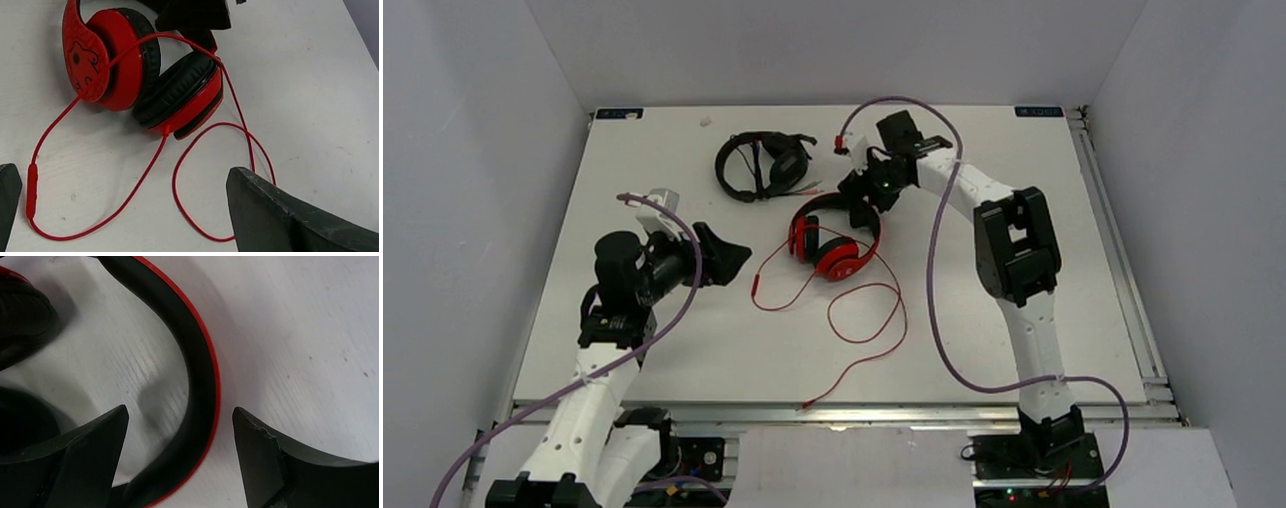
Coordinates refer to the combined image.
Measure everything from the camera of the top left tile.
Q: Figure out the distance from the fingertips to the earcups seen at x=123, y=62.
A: 166 mm.
